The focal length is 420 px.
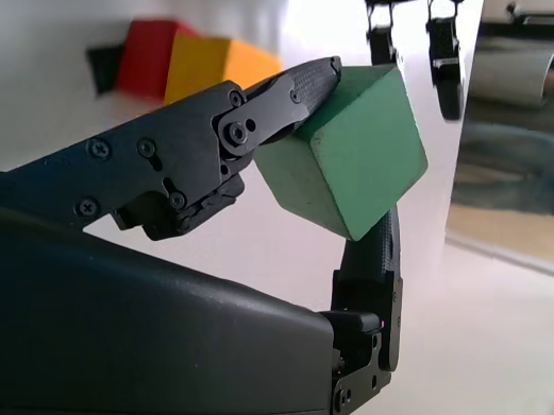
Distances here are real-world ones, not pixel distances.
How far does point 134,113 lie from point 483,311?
1.038m

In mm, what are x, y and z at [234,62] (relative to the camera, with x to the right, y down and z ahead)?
(-22, -76, 219)

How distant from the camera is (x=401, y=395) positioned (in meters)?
0.814

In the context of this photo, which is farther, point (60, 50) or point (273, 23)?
point (273, 23)

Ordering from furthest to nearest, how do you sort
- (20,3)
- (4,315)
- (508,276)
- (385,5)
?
1. (508,276)
2. (385,5)
3. (20,3)
4. (4,315)

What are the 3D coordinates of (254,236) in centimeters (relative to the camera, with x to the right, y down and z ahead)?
(-2.2, 2.8, 41.2)

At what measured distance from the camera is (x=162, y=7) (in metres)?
0.281

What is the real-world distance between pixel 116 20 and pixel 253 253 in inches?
9.30

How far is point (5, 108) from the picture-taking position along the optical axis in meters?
0.235

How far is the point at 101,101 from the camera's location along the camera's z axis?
0.887 feet

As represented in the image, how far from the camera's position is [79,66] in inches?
10.05

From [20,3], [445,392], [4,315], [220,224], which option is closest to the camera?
[4,315]

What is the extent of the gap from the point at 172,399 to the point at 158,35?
0.766 feet

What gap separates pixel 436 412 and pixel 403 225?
41.1cm

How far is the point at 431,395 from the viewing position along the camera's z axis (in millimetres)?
817

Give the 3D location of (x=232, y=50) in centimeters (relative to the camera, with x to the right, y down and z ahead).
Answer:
(-2.3, -8.0, 21.6)

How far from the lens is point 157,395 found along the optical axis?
61mm

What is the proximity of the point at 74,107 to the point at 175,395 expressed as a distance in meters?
0.241

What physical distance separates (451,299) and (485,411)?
0.335 m

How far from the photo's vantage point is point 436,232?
762 millimetres

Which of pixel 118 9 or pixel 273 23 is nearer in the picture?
pixel 118 9

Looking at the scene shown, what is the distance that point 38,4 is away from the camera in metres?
0.232

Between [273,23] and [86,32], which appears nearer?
[86,32]
